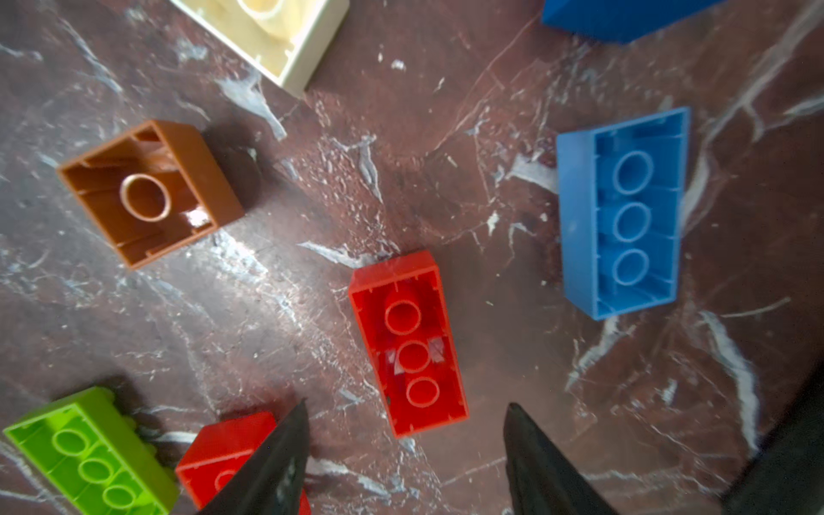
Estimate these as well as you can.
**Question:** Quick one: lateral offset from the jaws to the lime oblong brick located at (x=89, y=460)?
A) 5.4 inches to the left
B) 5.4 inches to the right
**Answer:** A

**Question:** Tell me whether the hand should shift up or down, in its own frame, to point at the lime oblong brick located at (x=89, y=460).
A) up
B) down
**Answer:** B

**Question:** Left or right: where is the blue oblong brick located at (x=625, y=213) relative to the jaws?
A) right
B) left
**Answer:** A

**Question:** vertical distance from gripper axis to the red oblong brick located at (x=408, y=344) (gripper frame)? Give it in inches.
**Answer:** 0.4 inches up

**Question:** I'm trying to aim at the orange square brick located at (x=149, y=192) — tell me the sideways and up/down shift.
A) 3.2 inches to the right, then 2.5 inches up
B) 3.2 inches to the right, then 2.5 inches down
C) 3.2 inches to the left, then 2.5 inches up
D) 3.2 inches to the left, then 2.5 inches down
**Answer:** C

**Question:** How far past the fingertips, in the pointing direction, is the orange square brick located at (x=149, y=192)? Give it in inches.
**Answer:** 1.0 inches

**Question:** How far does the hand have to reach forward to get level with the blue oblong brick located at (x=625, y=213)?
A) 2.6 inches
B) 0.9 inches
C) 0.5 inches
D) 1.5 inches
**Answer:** D

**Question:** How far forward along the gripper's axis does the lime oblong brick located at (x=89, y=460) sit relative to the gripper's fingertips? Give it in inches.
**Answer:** 0.4 inches

